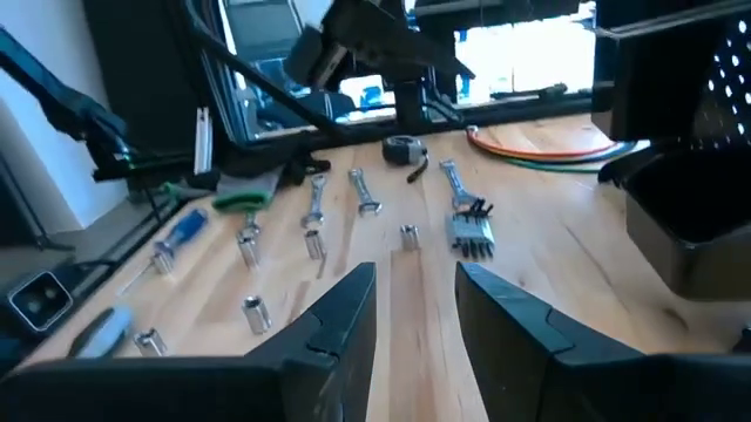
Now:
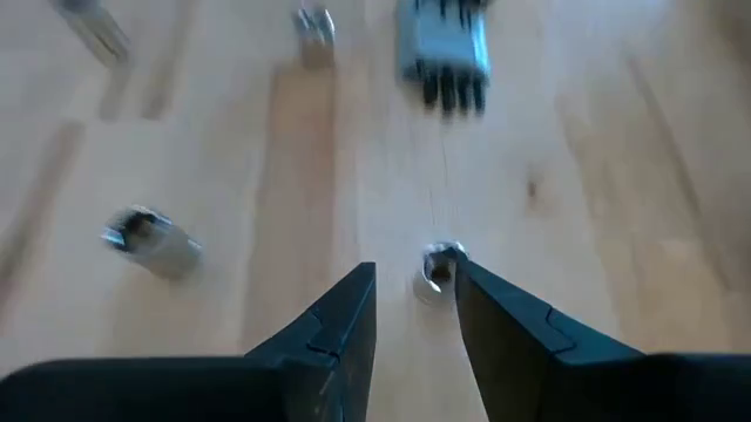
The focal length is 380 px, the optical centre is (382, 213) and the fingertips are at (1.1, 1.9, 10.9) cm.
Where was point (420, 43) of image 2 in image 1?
[457, 233]
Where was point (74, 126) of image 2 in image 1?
[306, 282]
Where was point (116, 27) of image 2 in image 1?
[322, 244]
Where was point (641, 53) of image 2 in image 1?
[572, 225]
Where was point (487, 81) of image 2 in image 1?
[493, 244]
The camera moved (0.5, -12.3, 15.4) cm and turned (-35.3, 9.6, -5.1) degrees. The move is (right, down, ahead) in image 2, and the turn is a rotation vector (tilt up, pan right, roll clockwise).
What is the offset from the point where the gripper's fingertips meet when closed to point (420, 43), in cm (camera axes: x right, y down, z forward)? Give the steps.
In image 1: (457, 233)
Lens distortion: small
Without the rotation = (457, 233) rotated by (35.3, -9.6, 5.1) degrees = (407, -20)
Disparity in y = -20 - 43 = -63 px
Pixels from centre = -20 - 213 = -233 px
Depth = (focal length · move down - pixels from centre · move ahead) / disparity = (380 · (-12.3) - (-233) · 15.4) / (-63) = (-4674 - (-3588.2)) / (-63) = -1085.8 / (-63) = 17.2 cm
Right of the camera = (x - centre x) · depth / focal length = (420 - 382) · 17.2 / 380 = 1.7 cm
Down from the camera = (y - centre y) · depth / focal length = (43 - 213) · 17.2 / 380 = -7.7 cm
From the fingertips = (right, down, depth) - fingertips = (1.7, -7.7, 17.2) - (1.1, 1.9, 10.9) = (0.6, -9.6, 6.3) cm
Is that point where the fingertips would close? no
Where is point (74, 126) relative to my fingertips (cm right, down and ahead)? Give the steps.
In image 1: (306, 282)
Lens distortion: small
Without the rotation = (306, 282) rotated by (35.3, -9.6, 5.1) degrees = (229, 20)
Disparity in x = 229 - 74 = 155 px
Pixels from centre = 229 - 382 = -153 px
Depth = (focal length · move right - pixels from centre · move ahead) / disparity = (380 · 0.5 - (-153) · 15.4) / 155 = (190 - (-2356.2)) / 155 = 2546.2 / 155 = 16.4 cm
Right of the camera ≈ -13.4 cm
Down from the camera ≈ -3.9 cm
From the fingertips = (right, down, depth) - fingertips = (-13.4, -3.9, 16.4) - (1.1, 1.9, 10.9) = (-14.5, -5.8, 5.5) cm
Is that point where the fingertips would close? no
